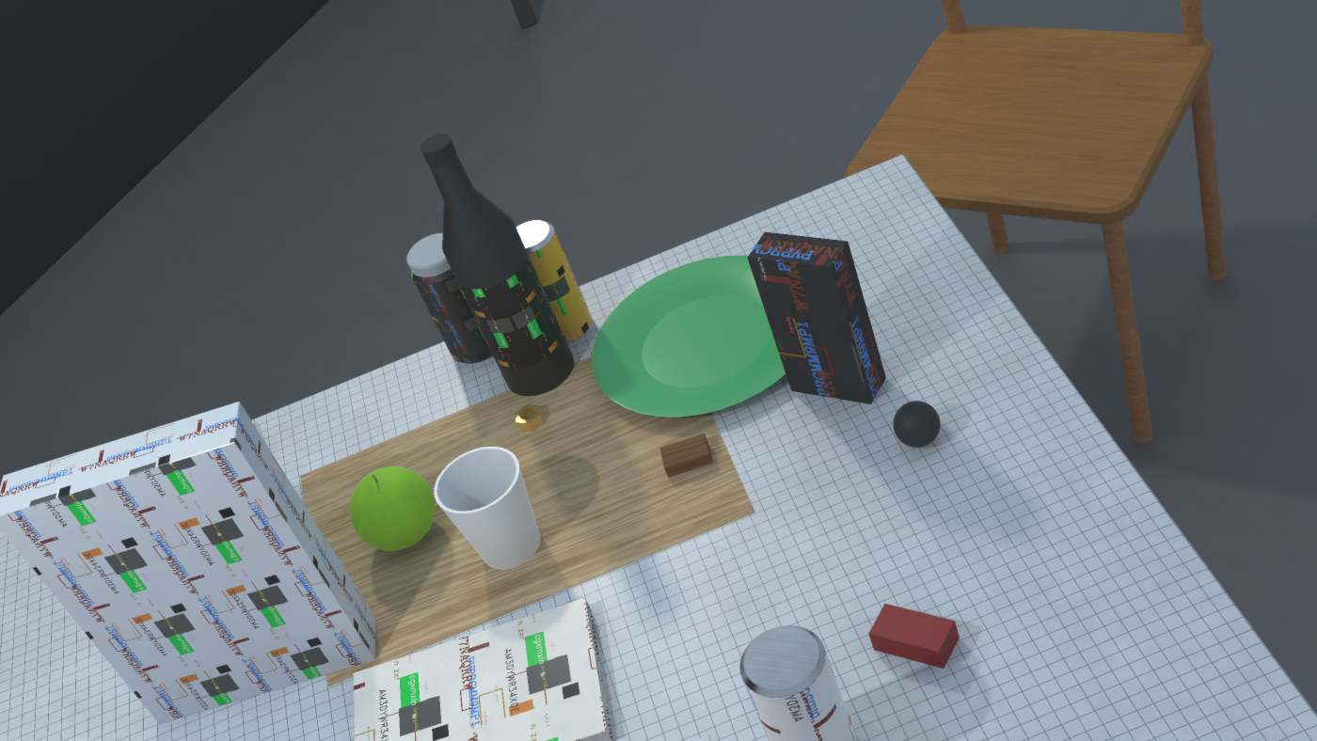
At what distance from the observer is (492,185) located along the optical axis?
3631mm

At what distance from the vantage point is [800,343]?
1599 millimetres

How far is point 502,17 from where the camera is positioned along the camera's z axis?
4174 millimetres

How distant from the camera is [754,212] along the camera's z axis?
3.288 m

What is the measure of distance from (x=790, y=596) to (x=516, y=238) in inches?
18.11

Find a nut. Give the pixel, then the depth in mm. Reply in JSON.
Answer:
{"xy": [529, 417], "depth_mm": 1743}

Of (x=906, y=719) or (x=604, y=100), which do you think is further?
(x=604, y=100)

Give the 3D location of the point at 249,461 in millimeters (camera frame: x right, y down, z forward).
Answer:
(-336, 75, 1392)

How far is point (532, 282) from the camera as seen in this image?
1700 mm

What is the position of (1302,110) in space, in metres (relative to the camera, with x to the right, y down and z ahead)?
(1.154, -0.466, 3.037)

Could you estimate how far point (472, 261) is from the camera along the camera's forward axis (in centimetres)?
164.9

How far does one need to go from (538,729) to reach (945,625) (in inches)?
13.74

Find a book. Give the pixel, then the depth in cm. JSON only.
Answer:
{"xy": [493, 685], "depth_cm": 146.8}

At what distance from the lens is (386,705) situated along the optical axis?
58.55 inches

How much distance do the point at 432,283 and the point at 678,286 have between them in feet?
0.860

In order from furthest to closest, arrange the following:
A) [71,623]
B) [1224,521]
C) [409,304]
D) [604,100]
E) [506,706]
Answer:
[604,100] > [409,304] > [1224,521] > [71,623] > [506,706]

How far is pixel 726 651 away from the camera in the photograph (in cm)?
144.6

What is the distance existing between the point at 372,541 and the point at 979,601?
1.908 ft

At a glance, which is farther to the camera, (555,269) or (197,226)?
(197,226)
